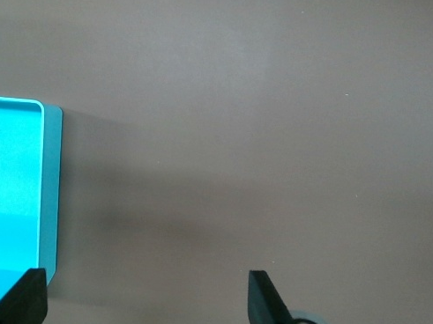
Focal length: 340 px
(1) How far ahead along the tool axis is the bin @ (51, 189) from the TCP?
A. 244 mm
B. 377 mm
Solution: B
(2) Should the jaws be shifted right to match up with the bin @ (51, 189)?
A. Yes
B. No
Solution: B
